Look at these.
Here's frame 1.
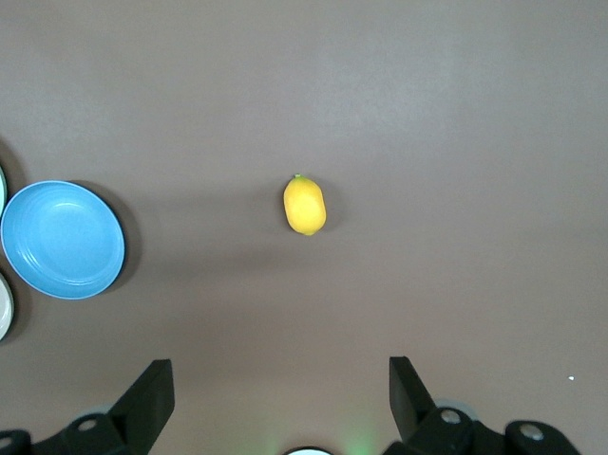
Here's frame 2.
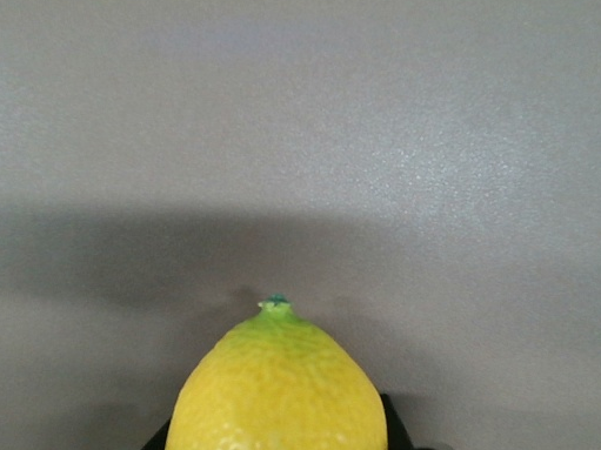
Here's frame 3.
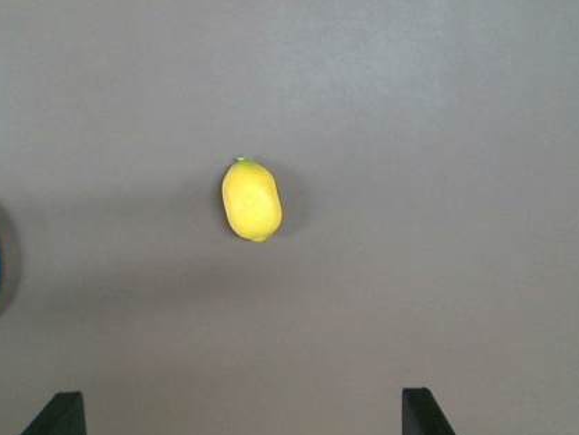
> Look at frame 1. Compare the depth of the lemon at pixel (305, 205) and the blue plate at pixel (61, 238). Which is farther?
The blue plate.
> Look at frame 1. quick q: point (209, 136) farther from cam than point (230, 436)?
Nope.
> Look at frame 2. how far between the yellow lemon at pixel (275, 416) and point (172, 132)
9.9cm.
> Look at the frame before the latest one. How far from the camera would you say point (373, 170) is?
15.0cm.
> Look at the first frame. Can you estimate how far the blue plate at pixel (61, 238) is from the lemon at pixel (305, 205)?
40.9cm.
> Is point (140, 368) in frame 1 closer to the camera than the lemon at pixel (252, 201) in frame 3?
Nope.
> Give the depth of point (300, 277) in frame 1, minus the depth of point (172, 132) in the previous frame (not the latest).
45.9cm.
